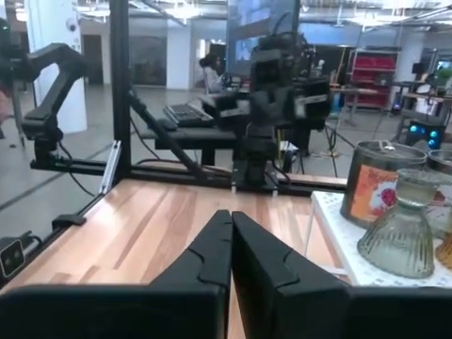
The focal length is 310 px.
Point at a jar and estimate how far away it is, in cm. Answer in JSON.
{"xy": [379, 179], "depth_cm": 34.8}
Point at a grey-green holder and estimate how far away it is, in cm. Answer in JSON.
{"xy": [410, 226], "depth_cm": 28.8}
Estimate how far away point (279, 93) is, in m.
0.48
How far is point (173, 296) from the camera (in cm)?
3.6
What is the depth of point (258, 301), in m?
0.07
